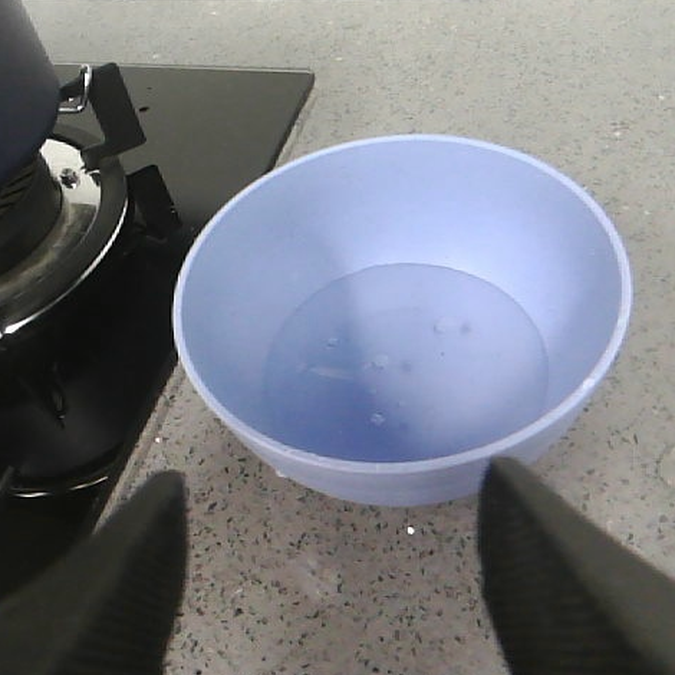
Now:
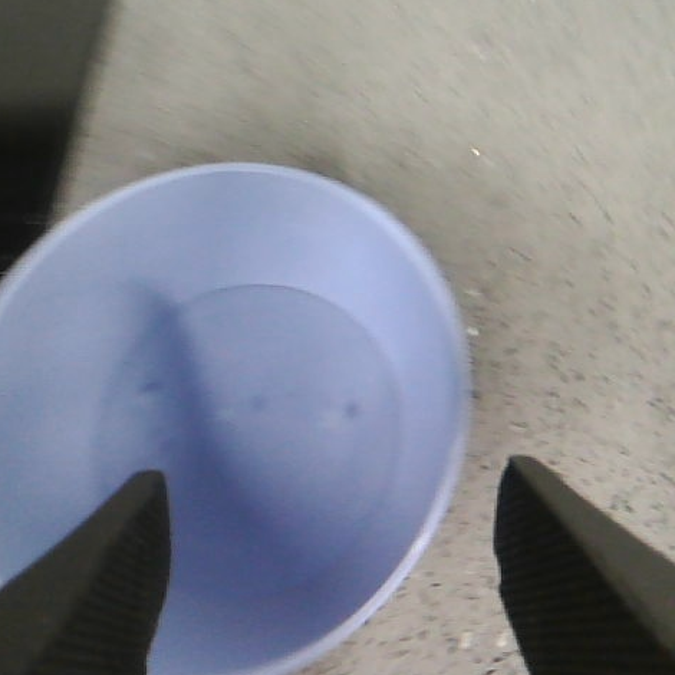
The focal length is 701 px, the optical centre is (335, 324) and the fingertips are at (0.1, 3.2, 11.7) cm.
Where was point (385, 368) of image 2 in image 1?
[535, 336]
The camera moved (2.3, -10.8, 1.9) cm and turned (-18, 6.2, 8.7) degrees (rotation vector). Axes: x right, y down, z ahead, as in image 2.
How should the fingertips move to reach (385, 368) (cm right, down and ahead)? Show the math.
Match in image 1: (535, 336)
Lens distortion: small
Without the rotation = (535, 336) rotated by (18, -6.2, -8.7) degrees = (445, 86)
Disparity in y = 86 - 368 = -282 px
Pixels from centre = 86 - 324 = -238 px
Depth = (focal length * move down - pixels from centre * move ahead) / disparity = (701 * (-10.8) - (-238) * 1.9) / (-282) = (-7570.8 - (-452.2)) / (-282) = -7118.6 / (-282) = 25.2 cm
Right of the camera = (x - centre x) * depth / focal length = (385 - 335) * 25.2 / 701 = 1.8 cm
Down from the camera = (y - centre y) * depth / focal length = (368 - 324) * 25.2 / 701 = 1.6 cm
Offset = (right, down, depth) - fingertips = (1.8, 1.6, 25.2) - (0.1, 3.2, 11.7) = (1.7, -1.6, 13.5) cm
Between the fingers? no
